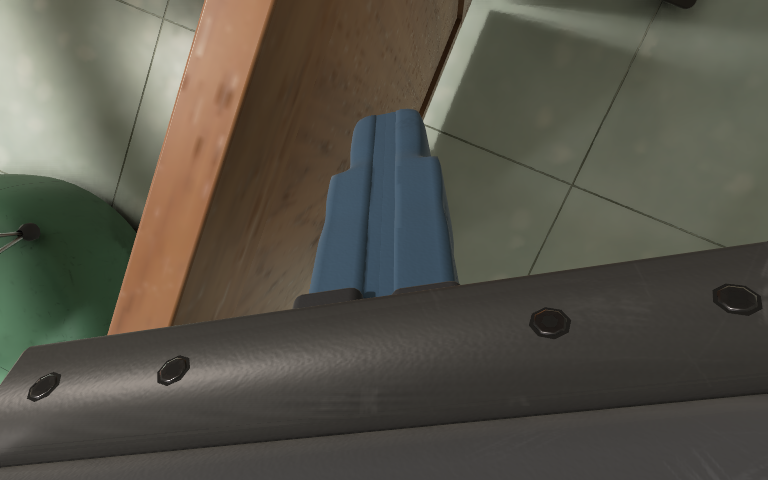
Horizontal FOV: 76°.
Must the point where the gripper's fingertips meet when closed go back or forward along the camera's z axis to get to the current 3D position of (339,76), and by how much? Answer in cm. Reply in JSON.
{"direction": "forward", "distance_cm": 8.3}

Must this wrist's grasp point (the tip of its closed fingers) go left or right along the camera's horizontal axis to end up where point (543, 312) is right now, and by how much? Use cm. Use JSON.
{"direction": "right", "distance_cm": 1.7}

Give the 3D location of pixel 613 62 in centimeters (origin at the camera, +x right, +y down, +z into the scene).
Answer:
(38.5, -29.7, 81.9)

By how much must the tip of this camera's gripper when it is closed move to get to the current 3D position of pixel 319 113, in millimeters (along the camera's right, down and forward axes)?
(-33, -28, 76)

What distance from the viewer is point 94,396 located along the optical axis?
67 mm

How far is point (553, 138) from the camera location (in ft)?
2.795

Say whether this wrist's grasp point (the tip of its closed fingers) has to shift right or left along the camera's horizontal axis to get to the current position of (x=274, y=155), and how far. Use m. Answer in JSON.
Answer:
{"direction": "left", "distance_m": 0.040}

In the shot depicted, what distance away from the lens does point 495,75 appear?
2.773 feet

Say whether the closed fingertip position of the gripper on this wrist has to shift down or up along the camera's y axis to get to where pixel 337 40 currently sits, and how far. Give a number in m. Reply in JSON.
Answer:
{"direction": "up", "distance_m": 0.054}

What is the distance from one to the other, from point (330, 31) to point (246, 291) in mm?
122

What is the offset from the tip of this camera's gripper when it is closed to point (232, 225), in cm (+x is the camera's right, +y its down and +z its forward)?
(-5.0, 2.6, 0.3)

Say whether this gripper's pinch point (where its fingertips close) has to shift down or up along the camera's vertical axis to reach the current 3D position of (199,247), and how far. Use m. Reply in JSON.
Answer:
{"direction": "down", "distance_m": 0.032}

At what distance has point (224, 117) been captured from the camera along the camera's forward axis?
0.126 metres

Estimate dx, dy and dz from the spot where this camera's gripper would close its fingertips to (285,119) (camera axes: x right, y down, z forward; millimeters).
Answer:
(-35, -9, 11)

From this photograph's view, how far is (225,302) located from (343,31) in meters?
0.123

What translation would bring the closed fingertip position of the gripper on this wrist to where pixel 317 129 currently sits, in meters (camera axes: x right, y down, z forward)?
(-0.035, -0.023, 0.083)

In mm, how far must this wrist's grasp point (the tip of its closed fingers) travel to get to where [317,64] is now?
45

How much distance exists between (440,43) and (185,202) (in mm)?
579

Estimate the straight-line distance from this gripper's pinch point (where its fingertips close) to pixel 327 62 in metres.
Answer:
0.076

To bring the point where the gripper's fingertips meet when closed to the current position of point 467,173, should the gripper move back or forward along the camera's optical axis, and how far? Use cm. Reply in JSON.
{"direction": "forward", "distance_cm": 73.1}
